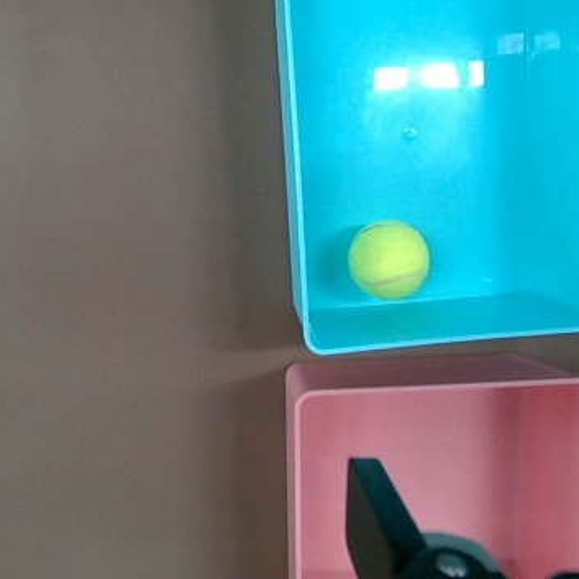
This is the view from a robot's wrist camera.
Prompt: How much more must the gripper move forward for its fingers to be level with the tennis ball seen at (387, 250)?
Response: The tennis ball seen at (387, 250) lies ahead of the gripper tips, along the gripper axis, by 352 mm.

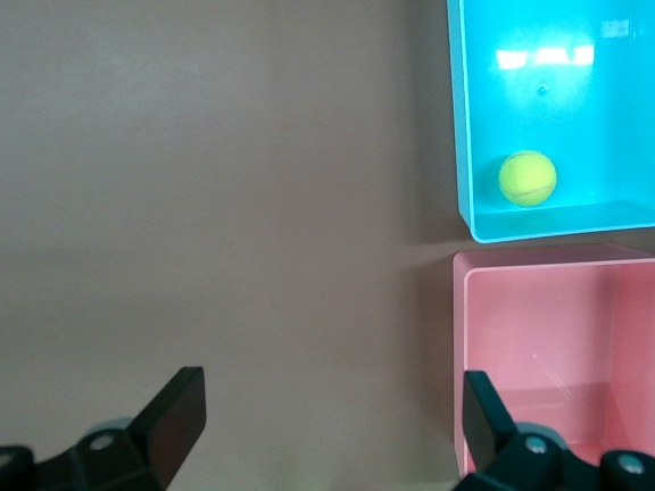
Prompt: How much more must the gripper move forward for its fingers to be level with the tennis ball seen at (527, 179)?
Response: The tennis ball seen at (527, 179) lies ahead of the gripper tips, along the gripper axis, by 352 mm.

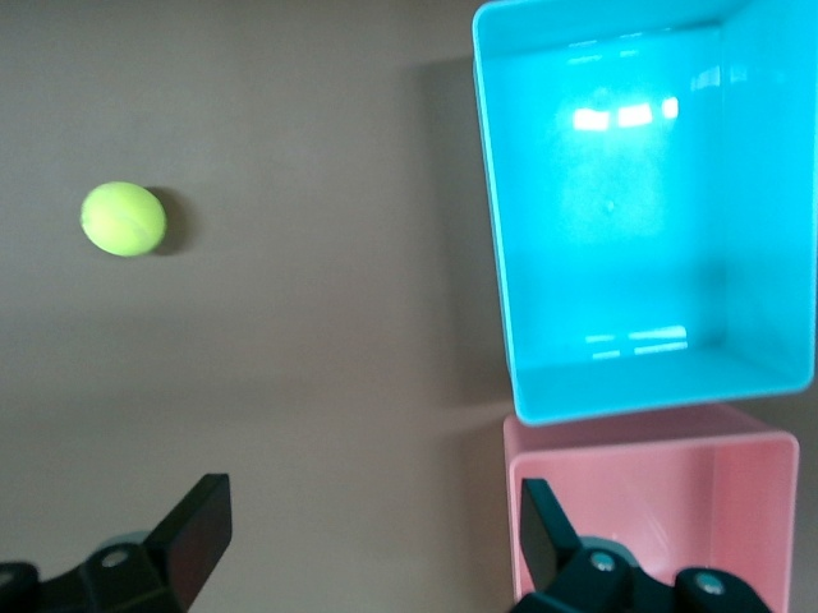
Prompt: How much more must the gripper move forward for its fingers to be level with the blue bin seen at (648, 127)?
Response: The blue bin seen at (648, 127) lies ahead of the gripper tips, along the gripper axis, by 313 mm.

